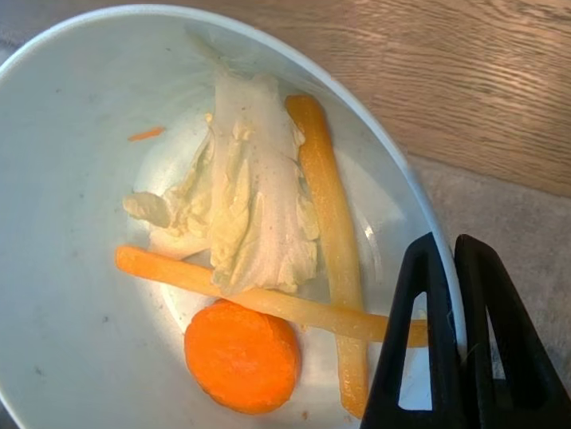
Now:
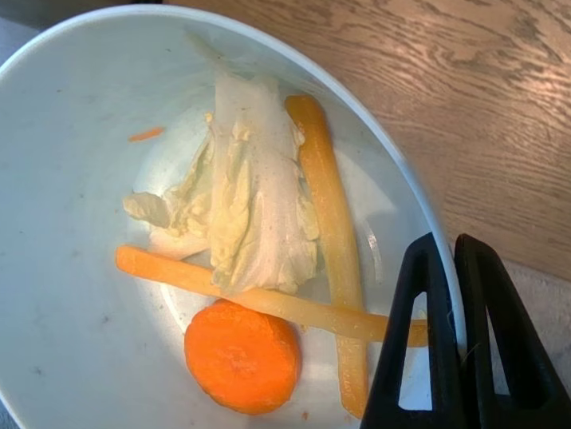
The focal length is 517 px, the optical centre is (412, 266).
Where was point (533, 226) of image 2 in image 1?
[465, 124]
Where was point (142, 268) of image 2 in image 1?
moved
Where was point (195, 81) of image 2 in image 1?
moved
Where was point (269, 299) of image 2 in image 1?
moved
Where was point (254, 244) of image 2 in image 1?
moved
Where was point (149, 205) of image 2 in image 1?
moved
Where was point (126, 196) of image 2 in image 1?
moved
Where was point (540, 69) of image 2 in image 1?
out of view
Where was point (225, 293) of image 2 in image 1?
moved
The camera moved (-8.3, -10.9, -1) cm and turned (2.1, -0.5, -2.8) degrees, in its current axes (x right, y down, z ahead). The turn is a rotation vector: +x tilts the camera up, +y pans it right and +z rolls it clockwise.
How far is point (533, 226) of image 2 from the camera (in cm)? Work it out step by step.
Same point in image 1: (465, 124)
Lens distortion: small
Corrected for the turn = (465, 124) rotated by (-2.1, 0.5, 2.8) degrees = (475, 147)
Shift in y = 147 - 226 = -79 px
Pixels from centre = 147 - 266 = -119 px
Depth = (focal length * move down - pixels from centre * move ahead) / shift = (517 * (-10.9) - (-119) * (-1)) / (-79) = (-5635.3 - 119) / (-79) = -5754.3 / (-79) = 72.8 cm
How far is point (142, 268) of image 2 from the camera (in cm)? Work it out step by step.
Same point in image 1: it moved, so can't triangulate
Estimated depth: about 14.4 cm
